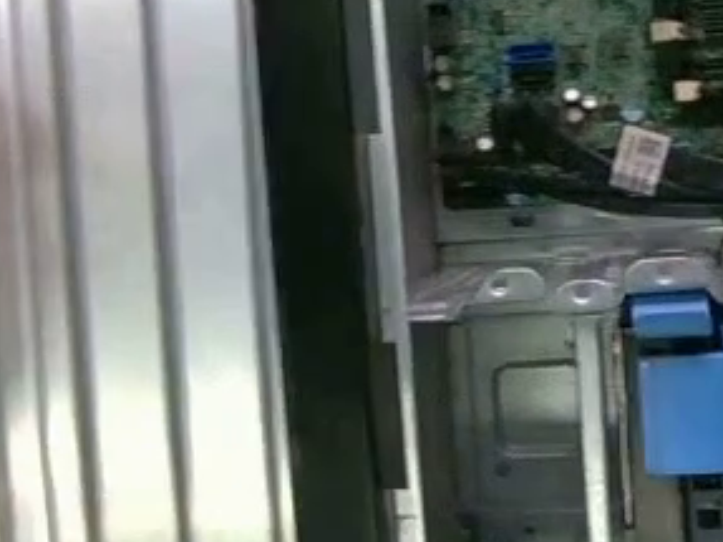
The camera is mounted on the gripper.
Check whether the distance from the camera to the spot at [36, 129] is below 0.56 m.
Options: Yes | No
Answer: Yes
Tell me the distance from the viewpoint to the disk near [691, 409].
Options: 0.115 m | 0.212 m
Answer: 0.212 m
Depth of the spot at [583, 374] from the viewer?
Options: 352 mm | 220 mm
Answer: 220 mm
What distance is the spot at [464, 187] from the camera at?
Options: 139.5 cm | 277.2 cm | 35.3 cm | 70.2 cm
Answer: 35.3 cm
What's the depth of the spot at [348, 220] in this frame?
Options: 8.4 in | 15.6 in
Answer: 8.4 in
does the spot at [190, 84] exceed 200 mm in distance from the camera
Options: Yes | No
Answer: Yes
